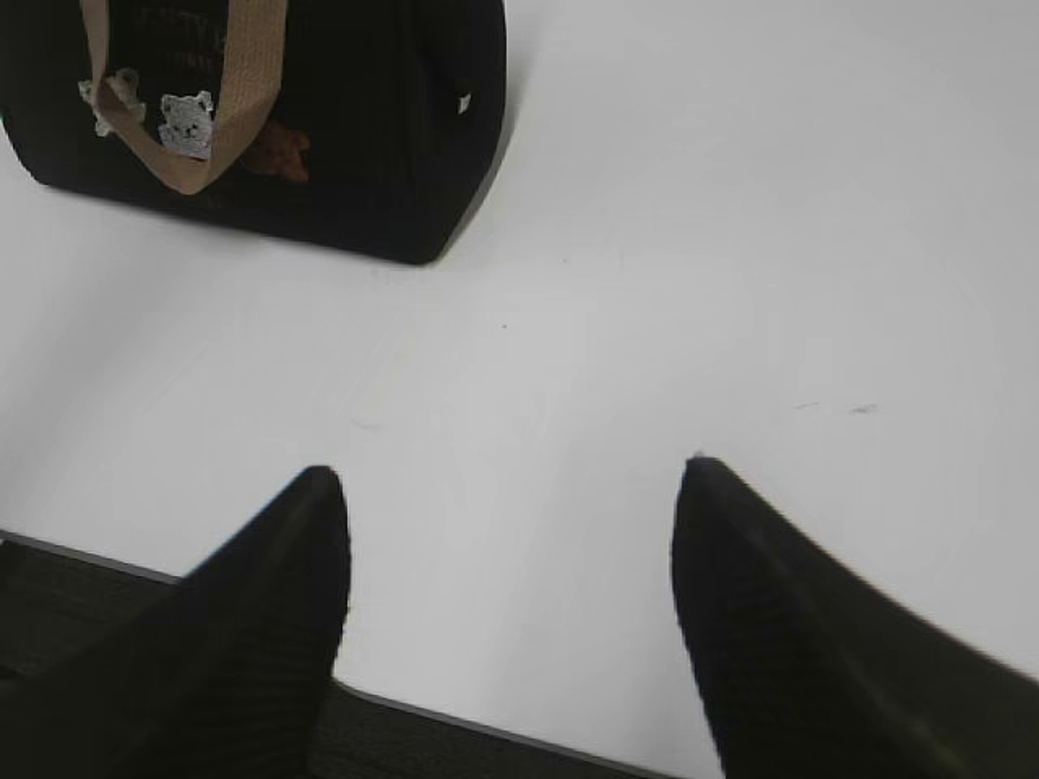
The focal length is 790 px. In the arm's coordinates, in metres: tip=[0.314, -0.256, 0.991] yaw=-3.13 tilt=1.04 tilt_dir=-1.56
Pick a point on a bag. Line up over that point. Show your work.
Bag: at (327, 114)
Spot straight below the gripper: (513, 769)
Offset right in the picture ≈ -0.086 m
Offset up in the picture ≈ 0.275 m
Picture right, in the arm's axes = (cos(yaw), sin(yaw)) = (cos(-3.13), sin(-3.13)) = (-1.000, -0.012)
Picture up, in the arm's axes = (-sin(yaw), cos(yaw)) = (0.012, -1.000)
Move = offset right * picture right + offset up * picture up = -0.086 * (-1.000, -0.012) + 0.275 * (0.012, -1.000) = (0.089, -0.274) m
Goal = tip + move = (0.314, -0.256) + (0.089, -0.274) = (0.403, -0.530) m
Length of the move = sqrt(0.089^2 + (-0.274)^2) = 0.288 m
Already lined up (within 0.02 m)? 0.288 >= 0.02, so no
